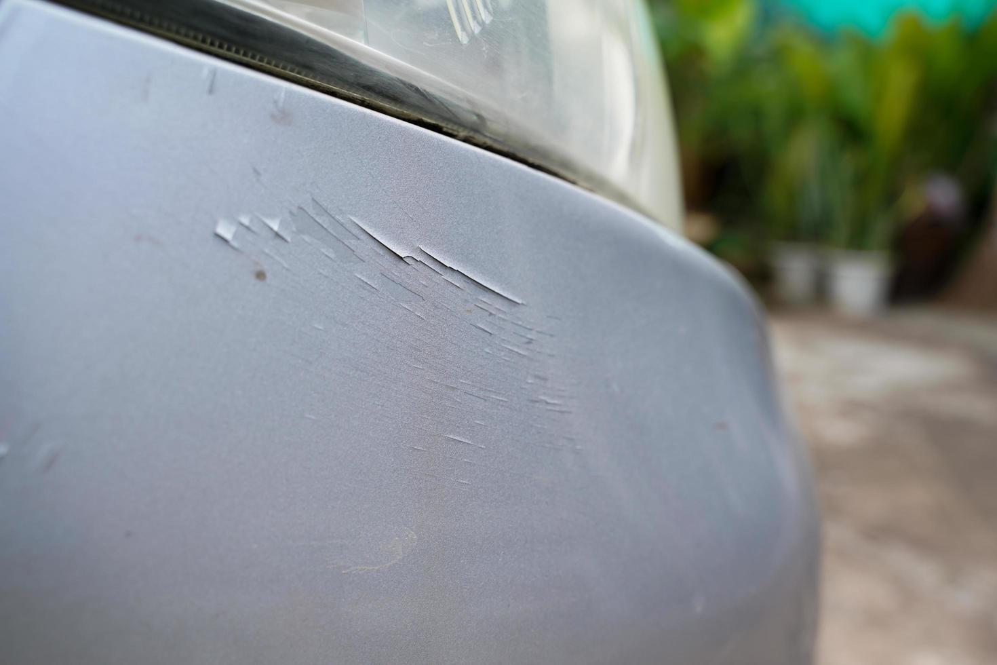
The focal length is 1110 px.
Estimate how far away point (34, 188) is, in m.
1.338
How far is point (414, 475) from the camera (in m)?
1.384
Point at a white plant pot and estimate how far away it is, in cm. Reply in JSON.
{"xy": [858, 281], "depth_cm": 379.7}
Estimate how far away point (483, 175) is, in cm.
139.8
